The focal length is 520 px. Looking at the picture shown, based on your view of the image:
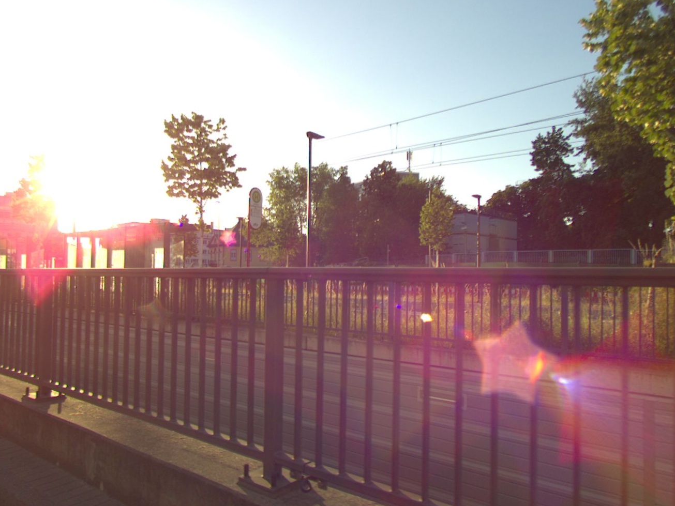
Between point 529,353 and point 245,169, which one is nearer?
point 529,353

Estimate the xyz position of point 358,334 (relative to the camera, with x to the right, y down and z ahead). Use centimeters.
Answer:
(35, 138, 907)

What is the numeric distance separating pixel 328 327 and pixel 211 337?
289 centimetres

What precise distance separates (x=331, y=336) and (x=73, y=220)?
4483 centimetres

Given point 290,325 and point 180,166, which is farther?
point 180,166

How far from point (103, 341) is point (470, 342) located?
30.9 feet

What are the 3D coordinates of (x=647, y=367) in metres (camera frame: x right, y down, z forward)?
(3.72, 1.35, 6.63)

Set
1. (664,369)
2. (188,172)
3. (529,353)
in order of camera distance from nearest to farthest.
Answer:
1. (664,369)
2. (529,353)
3. (188,172)

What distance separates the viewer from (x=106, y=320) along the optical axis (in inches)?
504

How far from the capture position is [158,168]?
12.7m

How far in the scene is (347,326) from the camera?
29.4 feet

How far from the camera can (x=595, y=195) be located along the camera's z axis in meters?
43.8

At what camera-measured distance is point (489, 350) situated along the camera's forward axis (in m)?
7.60

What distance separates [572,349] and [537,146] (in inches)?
2809

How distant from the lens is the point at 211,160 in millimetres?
12564

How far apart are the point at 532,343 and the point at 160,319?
796 cm

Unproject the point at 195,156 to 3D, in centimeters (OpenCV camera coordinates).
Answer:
(-370, -245, 1312)

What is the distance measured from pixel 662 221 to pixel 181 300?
4631 cm

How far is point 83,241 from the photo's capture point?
20014mm

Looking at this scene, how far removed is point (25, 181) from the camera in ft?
60.9

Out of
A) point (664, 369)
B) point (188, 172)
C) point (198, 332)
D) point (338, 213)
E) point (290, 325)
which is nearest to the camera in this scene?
point (664, 369)

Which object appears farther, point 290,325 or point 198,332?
point 198,332

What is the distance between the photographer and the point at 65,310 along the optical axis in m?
14.1
